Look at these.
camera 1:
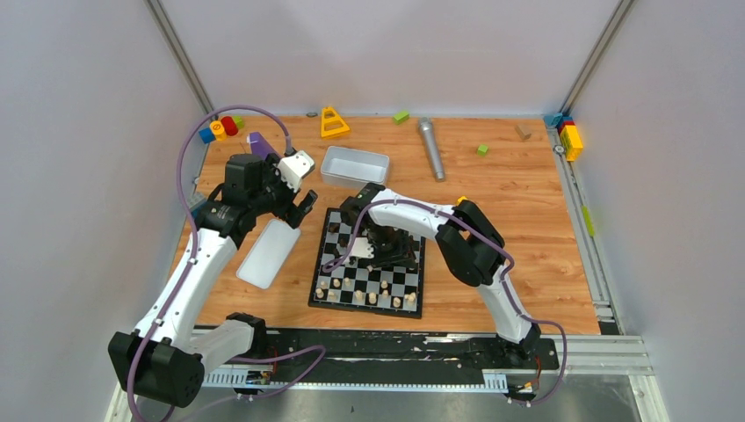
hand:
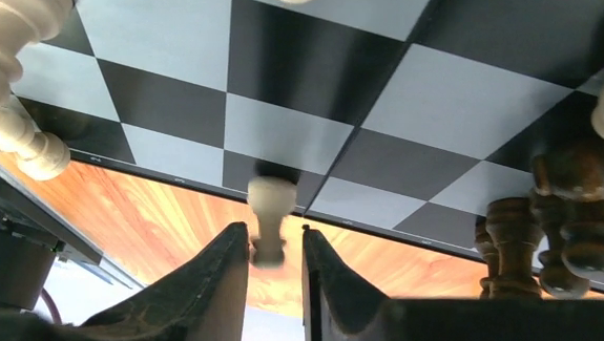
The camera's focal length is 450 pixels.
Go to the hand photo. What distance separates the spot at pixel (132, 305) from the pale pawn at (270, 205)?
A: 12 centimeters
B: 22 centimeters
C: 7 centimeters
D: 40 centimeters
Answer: C
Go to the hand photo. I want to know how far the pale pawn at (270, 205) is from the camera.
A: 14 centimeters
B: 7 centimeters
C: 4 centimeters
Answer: A
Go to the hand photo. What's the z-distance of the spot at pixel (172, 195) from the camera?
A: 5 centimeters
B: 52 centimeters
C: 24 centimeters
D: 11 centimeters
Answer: C
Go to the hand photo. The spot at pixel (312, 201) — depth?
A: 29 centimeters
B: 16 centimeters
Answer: B
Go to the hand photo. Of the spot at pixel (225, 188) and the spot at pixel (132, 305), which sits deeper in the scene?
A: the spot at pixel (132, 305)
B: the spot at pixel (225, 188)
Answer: B
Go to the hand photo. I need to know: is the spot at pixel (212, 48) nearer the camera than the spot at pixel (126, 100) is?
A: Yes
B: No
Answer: A
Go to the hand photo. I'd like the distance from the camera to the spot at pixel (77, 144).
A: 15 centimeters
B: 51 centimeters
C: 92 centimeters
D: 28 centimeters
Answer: A
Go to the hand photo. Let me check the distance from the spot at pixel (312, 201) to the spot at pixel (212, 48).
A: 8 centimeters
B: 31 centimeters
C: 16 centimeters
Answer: A
